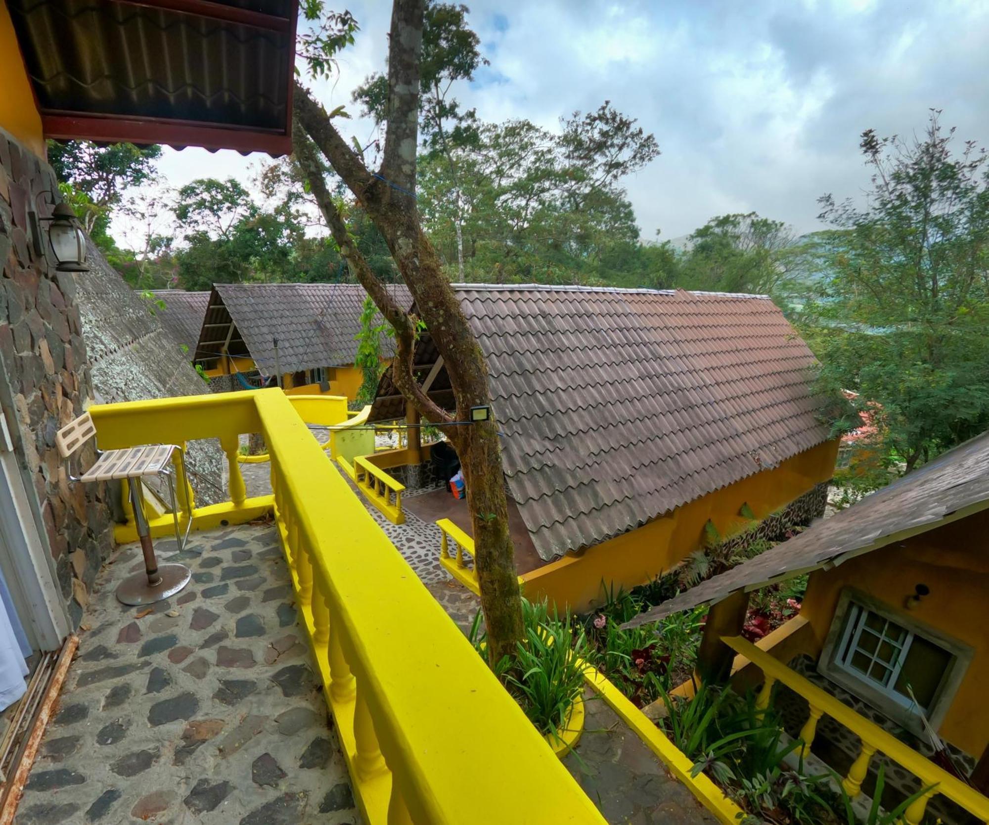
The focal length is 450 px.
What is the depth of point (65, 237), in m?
2.475
